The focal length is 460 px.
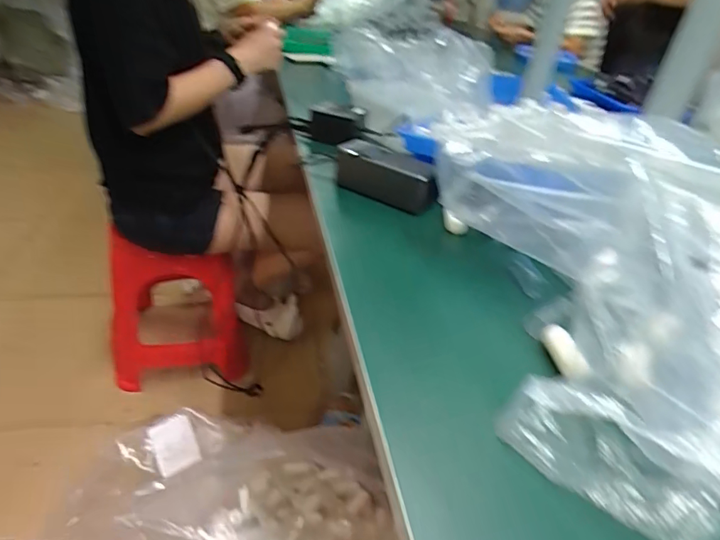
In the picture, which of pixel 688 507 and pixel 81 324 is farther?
pixel 81 324

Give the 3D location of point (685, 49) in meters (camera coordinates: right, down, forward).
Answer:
(0.382, -0.258, 0.544)

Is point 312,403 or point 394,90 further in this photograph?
point 312,403

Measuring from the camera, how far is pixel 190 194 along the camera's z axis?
3.183ft

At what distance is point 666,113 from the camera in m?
0.57

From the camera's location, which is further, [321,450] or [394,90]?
[394,90]

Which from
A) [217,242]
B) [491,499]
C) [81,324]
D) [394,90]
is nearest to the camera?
[491,499]

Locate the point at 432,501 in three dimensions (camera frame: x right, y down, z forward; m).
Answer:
(0.096, 0.306, 0.614)

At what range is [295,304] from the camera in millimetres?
1310

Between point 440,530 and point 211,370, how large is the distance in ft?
2.45

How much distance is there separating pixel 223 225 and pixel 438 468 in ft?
2.07

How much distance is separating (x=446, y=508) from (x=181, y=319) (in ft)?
3.50

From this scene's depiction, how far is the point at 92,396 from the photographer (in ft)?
3.84

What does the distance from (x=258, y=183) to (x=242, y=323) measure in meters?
0.46

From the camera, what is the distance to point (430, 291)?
0.60 m

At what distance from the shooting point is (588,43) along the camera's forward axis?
220.3cm

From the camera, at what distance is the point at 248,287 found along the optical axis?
118.9 centimetres

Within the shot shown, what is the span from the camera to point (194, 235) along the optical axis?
104.3cm

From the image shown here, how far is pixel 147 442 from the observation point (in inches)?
36.72

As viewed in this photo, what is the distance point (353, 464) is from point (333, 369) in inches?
26.91

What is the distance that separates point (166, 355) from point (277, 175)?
0.59 m

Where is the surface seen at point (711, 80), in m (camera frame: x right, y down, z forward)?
(0.749, -0.403, 0.990)

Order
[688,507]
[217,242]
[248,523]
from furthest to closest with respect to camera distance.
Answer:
1. [217,242]
2. [248,523]
3. [688,507]
